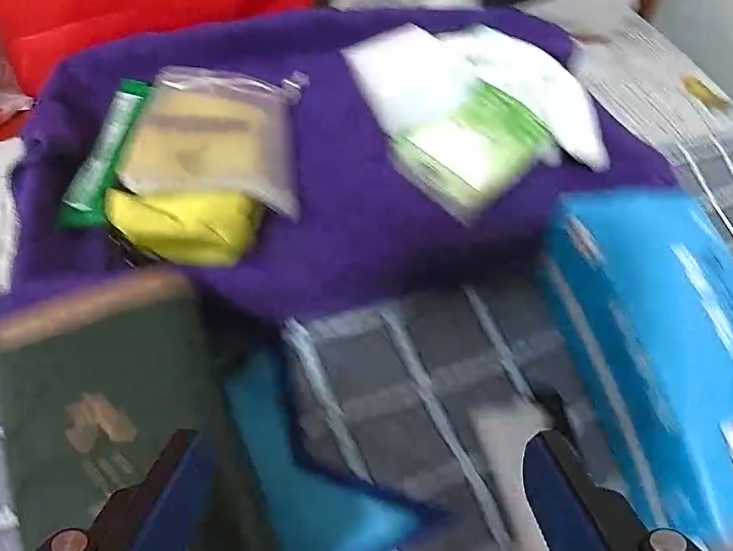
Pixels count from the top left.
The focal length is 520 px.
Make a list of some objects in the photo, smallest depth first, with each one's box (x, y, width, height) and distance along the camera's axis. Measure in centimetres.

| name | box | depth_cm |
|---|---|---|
| yellow snack packet | [104, 188, 161, 79] | 21.1 |
| green packet | [58, 80, 94, 148] | 23.8 |
| clear plastic packet | [118, 68, 187, 151] | 24.3 |
| green packet | [392, 81, 159, 142] | 25.2 |

